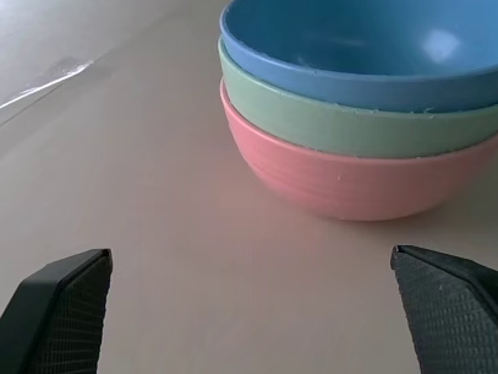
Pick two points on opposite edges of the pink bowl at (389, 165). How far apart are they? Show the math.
True size: about 9.9 cm
Opposite edges: (237, 145), (472, 177)
Apparent size = sqrt((472 - 237)^2 + (177 - 145)^2) = 237 px
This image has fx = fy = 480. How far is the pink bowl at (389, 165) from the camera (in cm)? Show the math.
Distance from the camera = focal length * true size / apparent size = 480 * 9.9 / 237 = 20.1 cm
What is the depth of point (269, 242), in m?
0.23
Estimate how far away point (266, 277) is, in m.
0.21
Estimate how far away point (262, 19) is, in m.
0.25
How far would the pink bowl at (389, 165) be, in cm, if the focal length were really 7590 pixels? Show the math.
Distance from the camera = focal length * true size / apparent size = 7590 * 9.9 / 237 = 317.1 cm
